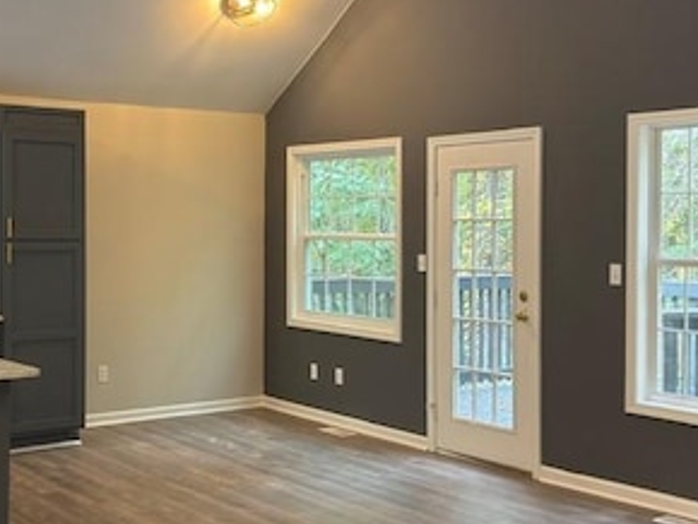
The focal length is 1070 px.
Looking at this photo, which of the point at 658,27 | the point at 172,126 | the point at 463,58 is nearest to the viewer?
the point at 658,27

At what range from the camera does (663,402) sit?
222 inches

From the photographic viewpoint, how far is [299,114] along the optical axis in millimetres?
7970

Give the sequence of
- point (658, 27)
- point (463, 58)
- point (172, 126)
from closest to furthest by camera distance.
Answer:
point (658, 27)
point (463, 58)
point (172, 126)

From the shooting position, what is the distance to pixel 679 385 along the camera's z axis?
563 cm

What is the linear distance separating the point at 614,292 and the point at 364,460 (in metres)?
1.85

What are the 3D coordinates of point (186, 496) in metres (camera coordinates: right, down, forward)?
(-0.86, 1.23, 5.64)

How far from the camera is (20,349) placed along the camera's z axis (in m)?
6.60

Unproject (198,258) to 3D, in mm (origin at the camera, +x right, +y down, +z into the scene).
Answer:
(-1133, -28, 7992)

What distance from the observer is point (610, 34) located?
582cm

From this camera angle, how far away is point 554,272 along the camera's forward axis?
20.1ft

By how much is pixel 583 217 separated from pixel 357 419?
237 cm

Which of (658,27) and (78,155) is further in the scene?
(78,155)

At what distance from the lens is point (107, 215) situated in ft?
24.5

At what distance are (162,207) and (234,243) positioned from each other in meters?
0.70

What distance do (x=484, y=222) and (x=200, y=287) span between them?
95.6 inches

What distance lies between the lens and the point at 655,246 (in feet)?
18.7

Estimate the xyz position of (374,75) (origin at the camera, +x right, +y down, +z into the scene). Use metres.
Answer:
(0.16, -1.27, 7.30)

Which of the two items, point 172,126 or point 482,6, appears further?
point 172,126

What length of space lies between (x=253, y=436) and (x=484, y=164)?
2374mm

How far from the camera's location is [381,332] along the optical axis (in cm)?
732

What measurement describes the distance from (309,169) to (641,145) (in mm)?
3002
